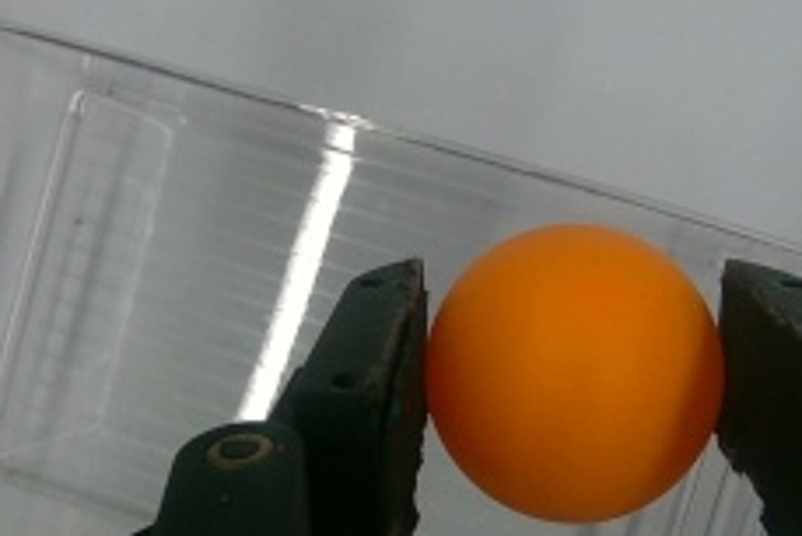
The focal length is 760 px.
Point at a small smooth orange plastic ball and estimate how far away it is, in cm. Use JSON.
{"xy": [572, 352], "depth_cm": 7.9}
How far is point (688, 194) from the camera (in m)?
0.26
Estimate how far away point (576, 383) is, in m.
0.08
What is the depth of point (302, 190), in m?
0.27
